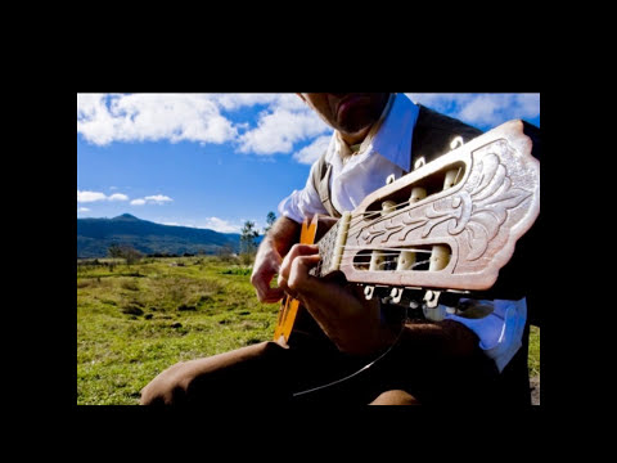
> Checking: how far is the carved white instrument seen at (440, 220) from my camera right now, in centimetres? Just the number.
35.4
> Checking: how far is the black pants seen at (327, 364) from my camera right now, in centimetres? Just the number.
73.5
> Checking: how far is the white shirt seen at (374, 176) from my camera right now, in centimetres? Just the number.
69.2
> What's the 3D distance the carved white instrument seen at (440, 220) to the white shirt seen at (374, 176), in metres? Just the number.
0.351
